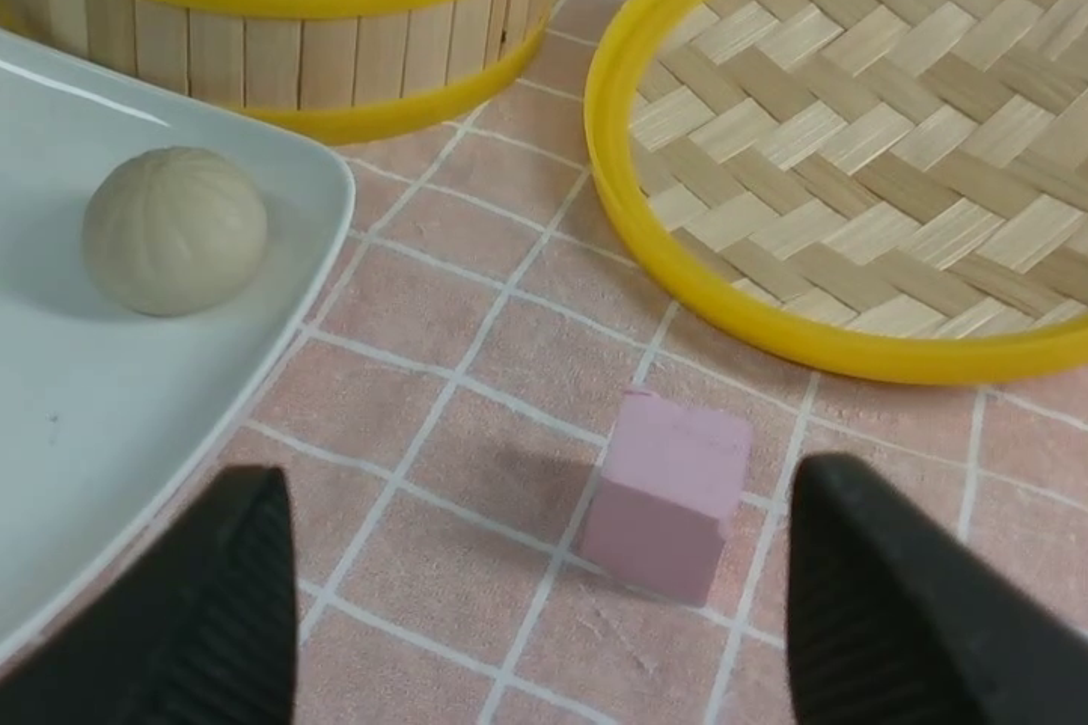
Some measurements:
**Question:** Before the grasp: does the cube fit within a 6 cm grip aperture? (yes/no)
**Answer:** yes

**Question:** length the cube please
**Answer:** 4.7 cm

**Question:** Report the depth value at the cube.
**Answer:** 33.0 cm

